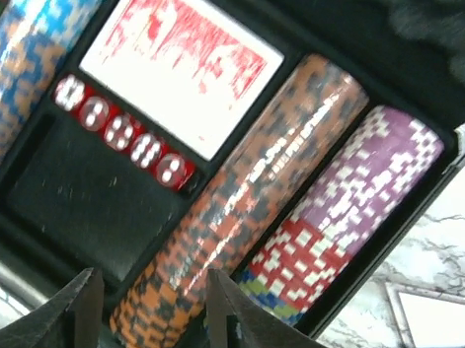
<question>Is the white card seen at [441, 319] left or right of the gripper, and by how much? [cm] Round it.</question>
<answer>right 16</answer>
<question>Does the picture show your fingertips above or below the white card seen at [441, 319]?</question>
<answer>above</answer>
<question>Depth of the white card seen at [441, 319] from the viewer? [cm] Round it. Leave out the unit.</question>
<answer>25</answer>
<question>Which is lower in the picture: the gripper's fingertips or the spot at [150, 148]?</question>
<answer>the gripper's fingertips</answer>
